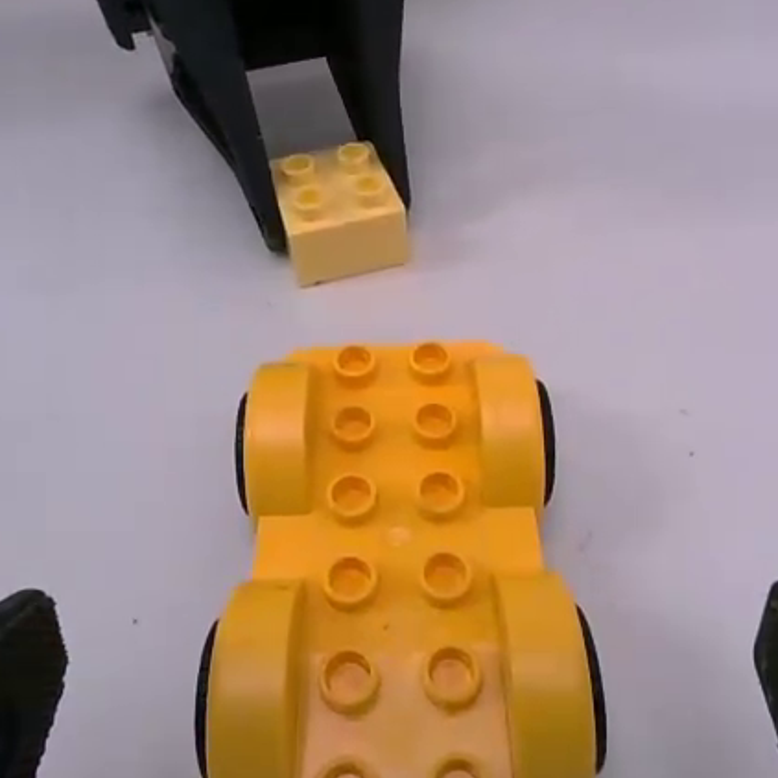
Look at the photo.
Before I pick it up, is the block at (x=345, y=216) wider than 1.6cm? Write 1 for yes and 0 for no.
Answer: 1
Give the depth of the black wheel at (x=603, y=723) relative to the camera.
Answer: roughly 11.0cm
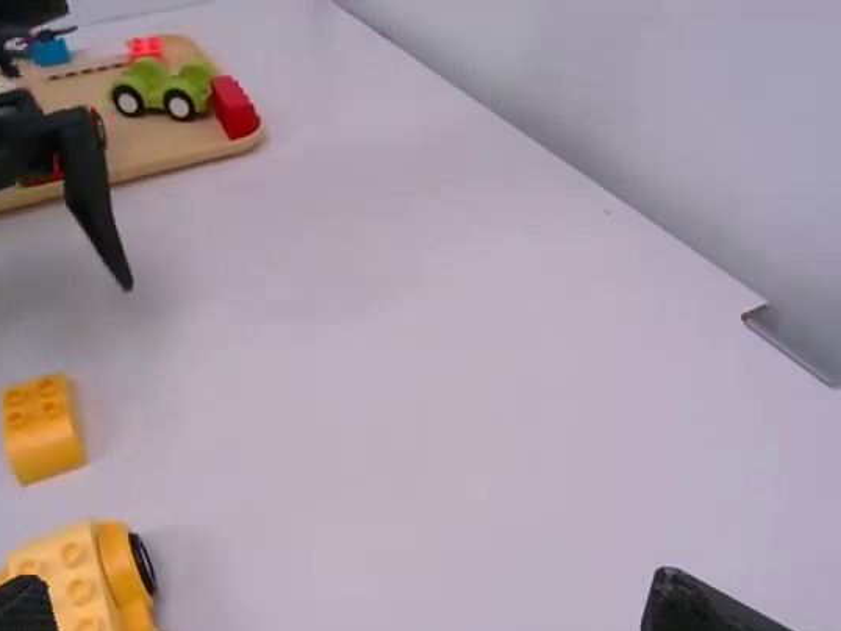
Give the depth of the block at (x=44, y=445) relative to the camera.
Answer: roughly 29.4cm
